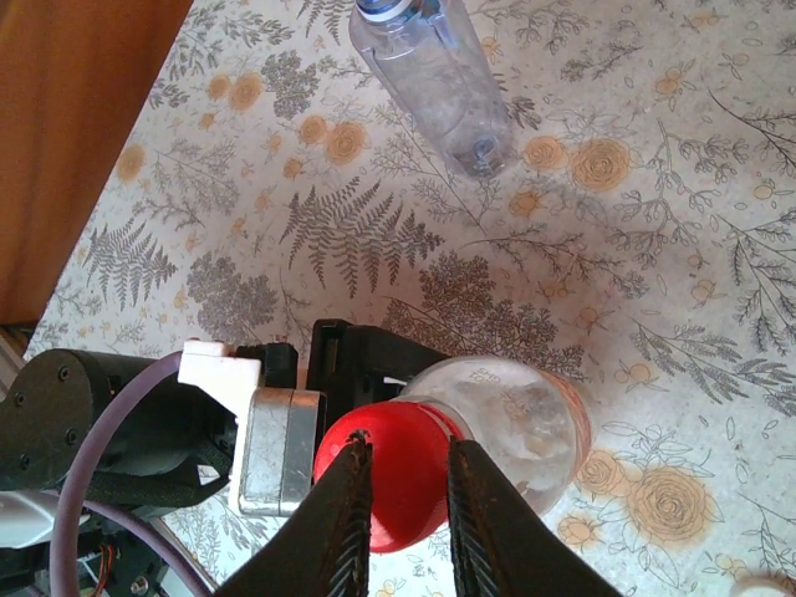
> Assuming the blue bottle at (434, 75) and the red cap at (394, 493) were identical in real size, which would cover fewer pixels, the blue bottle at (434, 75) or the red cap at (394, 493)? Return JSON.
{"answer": "the blue bottle"}
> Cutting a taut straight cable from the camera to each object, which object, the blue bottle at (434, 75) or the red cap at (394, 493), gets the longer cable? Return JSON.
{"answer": "the blue bottle"}
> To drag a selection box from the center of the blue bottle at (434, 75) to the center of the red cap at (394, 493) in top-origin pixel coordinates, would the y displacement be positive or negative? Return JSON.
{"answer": "positive"}
